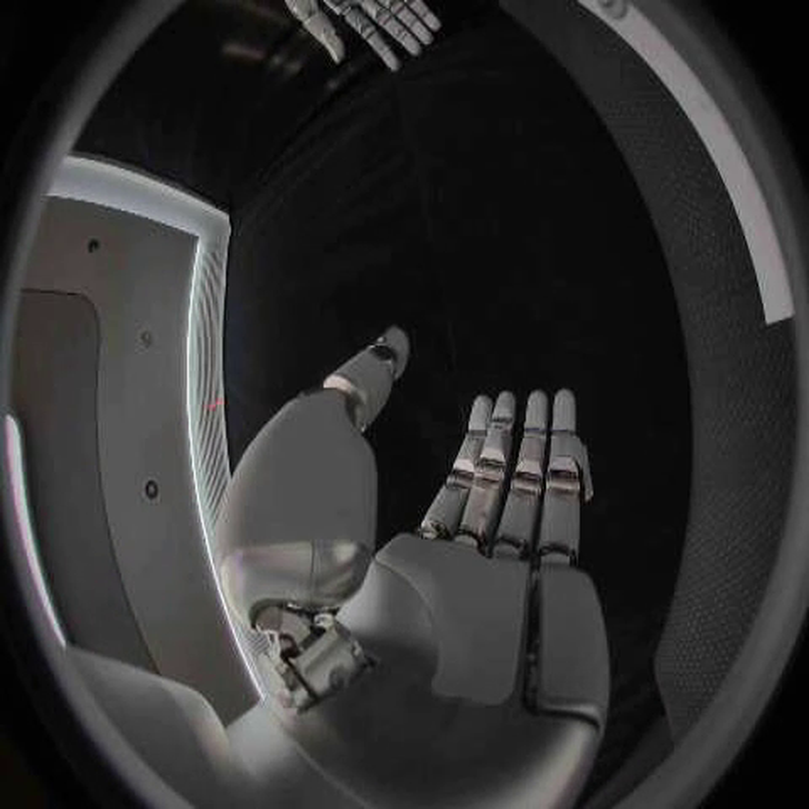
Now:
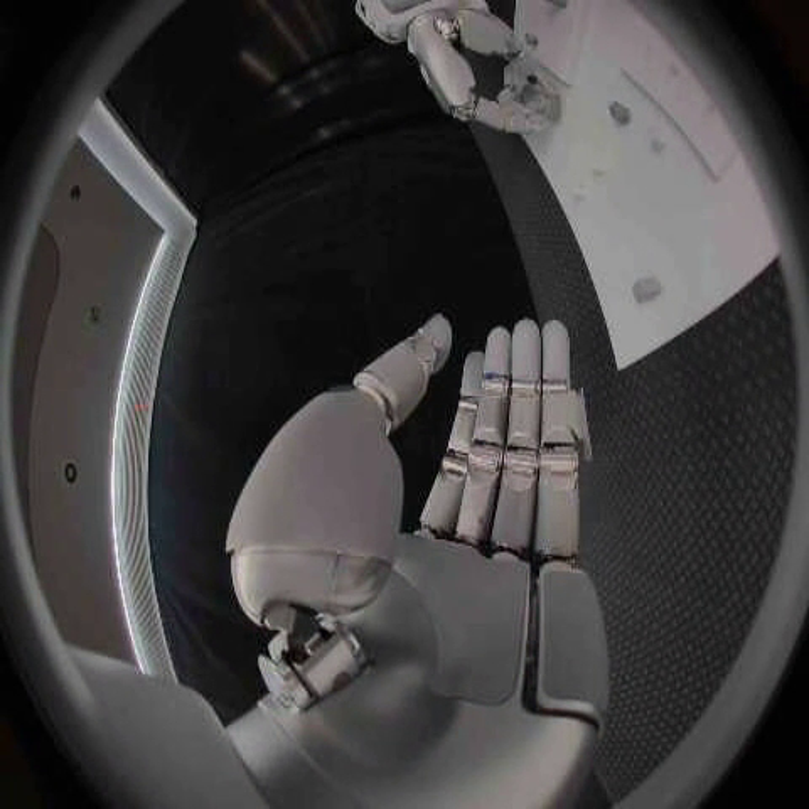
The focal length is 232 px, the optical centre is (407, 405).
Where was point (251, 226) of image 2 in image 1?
[285, 198]
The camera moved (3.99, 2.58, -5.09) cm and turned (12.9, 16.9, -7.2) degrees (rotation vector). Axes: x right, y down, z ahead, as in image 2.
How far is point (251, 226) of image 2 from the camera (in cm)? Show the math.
Match in image 1: (285, 198)
Lens distortion: too large to triangulate
Estimated depth ≈ 98.3 cm
